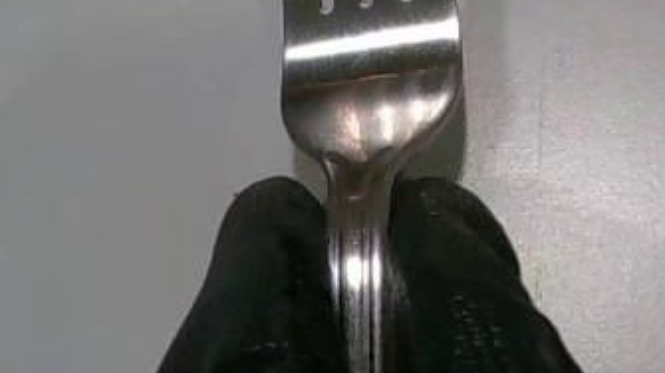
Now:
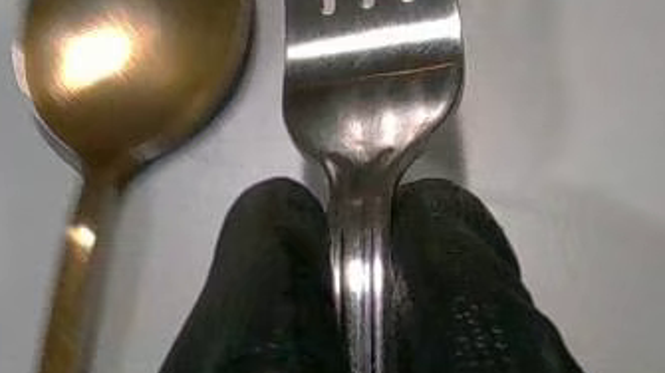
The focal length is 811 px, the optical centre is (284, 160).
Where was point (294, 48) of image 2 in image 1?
moved
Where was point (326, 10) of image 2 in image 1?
moved
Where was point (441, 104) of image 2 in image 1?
moved
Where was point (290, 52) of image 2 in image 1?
moved
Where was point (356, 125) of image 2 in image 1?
moved
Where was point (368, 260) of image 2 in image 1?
moved
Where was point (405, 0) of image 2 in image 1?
moved
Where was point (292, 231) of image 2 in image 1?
on the gripper
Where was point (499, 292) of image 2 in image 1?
on the gripper
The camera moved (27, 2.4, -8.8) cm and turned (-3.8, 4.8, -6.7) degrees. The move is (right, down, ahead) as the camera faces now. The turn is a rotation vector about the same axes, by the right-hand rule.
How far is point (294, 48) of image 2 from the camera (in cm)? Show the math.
In image 1: it moved, so can't triangulate
Depth by eye ≈ 11.8 cm
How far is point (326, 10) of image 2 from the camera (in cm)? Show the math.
In image 1: it moved, so can't triangulate
Depth by eye ≈ 12.1 cm
